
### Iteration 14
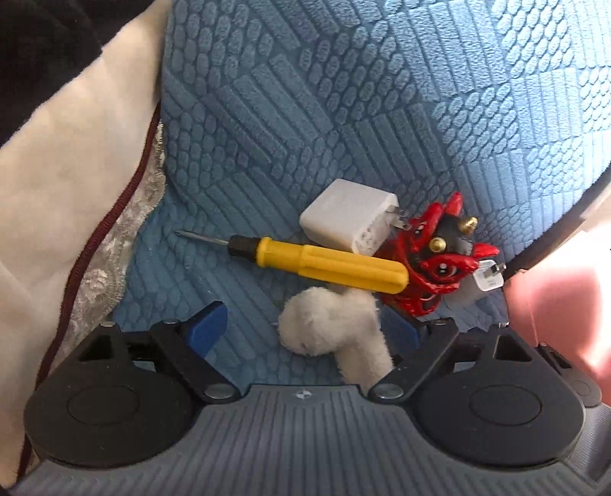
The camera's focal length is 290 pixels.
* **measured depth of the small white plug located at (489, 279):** 213 mm
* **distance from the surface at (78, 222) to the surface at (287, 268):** 127 mm
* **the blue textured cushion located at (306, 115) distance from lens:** 164 mm
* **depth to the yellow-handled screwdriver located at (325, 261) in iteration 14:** 177 mm
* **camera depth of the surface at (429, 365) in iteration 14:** 69 mm

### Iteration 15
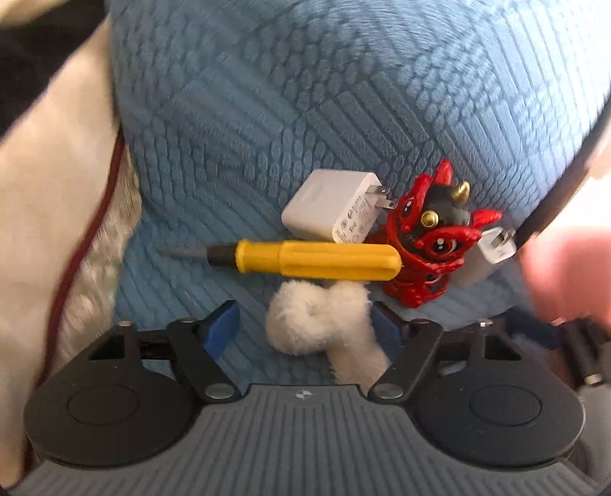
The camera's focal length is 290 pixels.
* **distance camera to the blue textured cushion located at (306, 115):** 159 mm
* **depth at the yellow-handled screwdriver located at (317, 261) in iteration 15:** 161 mm
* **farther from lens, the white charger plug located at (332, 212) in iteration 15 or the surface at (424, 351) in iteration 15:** the white charger plug located at (332, 212) in iteration 15
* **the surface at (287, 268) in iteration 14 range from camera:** 183 mm
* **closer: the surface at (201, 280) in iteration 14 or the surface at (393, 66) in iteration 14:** the surface at (393, 66) in iteration 14
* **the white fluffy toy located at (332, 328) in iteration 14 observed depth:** 167 mm
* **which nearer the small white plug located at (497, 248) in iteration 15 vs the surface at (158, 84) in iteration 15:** the surface at (158, 84) in iteration 15
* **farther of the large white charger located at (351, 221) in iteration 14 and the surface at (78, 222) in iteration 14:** the large white charger located at (351, 221) in iteration 14
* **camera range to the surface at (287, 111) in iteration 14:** 161 mm
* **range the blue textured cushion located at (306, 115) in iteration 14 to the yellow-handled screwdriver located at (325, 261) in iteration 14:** 92 mm
